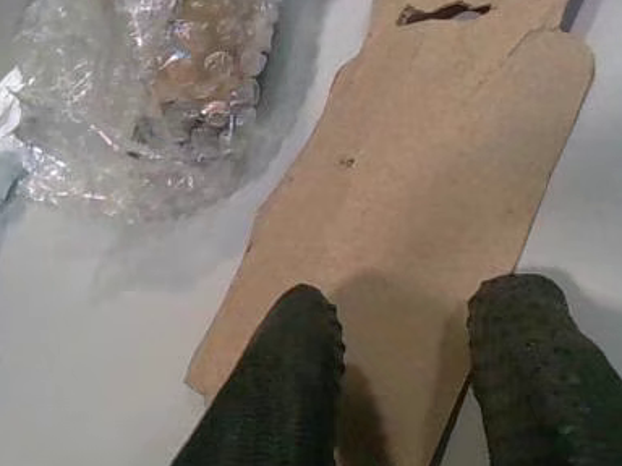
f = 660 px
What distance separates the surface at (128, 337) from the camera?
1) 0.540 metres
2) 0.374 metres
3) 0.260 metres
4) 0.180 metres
4)
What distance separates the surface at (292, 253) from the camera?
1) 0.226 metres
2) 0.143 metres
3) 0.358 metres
2)
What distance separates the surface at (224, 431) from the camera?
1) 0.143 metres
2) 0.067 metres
2)
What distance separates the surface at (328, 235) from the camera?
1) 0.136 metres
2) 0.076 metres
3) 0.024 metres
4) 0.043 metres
1)
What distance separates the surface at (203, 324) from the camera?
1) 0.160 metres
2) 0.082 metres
1)
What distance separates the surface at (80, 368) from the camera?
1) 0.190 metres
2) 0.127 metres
1)
